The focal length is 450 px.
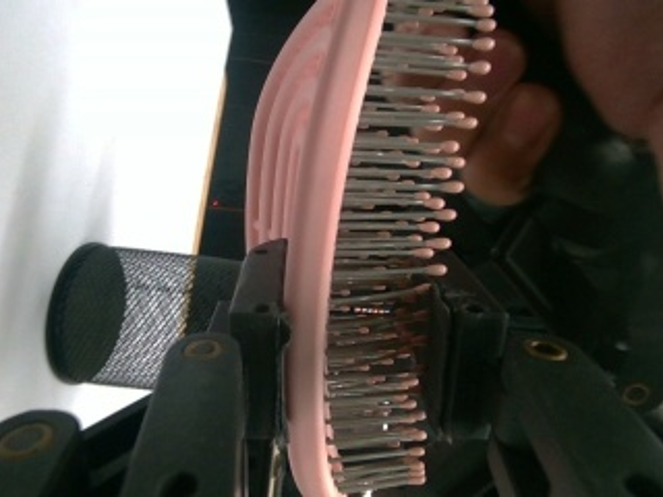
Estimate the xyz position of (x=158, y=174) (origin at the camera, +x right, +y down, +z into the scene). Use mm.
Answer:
(-141, -60, 359)

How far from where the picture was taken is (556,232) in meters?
0.148

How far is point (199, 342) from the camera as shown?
0.072 meters

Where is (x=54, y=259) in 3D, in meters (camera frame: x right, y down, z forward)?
(-0.142, 0.006, 0.224)

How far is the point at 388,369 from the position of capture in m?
0.095

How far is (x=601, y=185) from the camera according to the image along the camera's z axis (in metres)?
0.129

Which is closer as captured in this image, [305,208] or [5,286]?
[305,208]

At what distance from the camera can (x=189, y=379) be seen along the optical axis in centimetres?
6.3

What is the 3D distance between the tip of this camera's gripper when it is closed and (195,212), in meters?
0.396

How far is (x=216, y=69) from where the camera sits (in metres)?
0.491

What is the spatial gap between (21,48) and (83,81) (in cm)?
5.2

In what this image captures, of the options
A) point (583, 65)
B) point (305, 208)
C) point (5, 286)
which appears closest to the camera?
point (305, 208)

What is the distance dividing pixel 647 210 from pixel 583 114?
0.034 meters

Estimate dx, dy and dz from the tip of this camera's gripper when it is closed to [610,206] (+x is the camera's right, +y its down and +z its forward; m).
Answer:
(0.076, -0.019, 0.019)

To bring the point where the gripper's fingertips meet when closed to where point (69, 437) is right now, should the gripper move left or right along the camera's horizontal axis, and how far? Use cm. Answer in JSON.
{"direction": "left", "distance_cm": 3.6}

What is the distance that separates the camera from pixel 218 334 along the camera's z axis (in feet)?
0.243

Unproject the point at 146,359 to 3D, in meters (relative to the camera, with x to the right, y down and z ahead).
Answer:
(-0.101, 0.060, 0.239)

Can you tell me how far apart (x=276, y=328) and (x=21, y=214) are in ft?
0.586

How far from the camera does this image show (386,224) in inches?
3.68

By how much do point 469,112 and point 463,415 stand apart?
61mm

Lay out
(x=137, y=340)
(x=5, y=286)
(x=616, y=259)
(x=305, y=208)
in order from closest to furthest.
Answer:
(x=305, y=208) → (x=616, y=259) → (x=5, y=286) → (x=137, y=340)

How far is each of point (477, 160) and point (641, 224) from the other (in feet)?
0.165

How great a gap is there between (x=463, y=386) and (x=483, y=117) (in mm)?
68

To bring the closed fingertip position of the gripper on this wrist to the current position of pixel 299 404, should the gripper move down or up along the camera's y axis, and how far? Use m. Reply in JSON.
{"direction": "down", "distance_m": 0.022}

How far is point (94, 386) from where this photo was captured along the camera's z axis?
0.284 m

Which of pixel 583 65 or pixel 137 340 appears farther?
pixel 137 340

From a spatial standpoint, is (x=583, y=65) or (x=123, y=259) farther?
(x=123, y=259)
